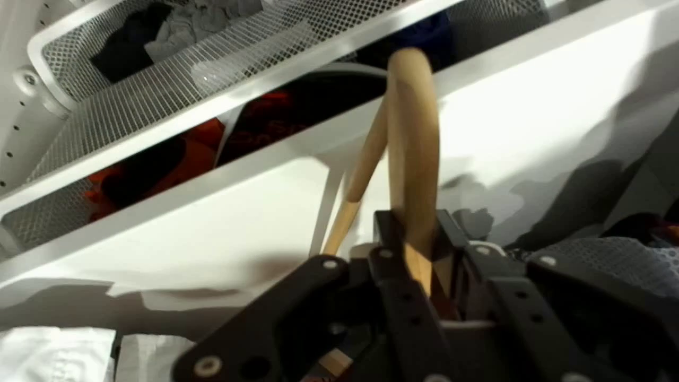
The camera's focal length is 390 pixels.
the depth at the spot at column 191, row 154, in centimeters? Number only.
33.1
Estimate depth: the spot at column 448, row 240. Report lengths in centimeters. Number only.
13.7
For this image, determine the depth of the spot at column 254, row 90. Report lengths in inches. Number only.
9.4
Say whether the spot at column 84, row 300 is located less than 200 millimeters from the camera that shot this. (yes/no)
no
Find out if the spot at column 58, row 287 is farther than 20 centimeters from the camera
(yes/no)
yes
